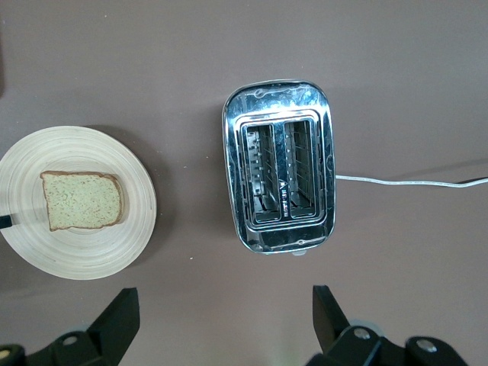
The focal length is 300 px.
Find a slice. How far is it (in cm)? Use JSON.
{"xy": [84, 200], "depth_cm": 58.0}
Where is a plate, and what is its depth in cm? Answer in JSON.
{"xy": [73, 253], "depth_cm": 59.3}
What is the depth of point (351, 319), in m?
0.680
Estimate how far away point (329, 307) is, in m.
0.124
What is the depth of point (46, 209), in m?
0.573
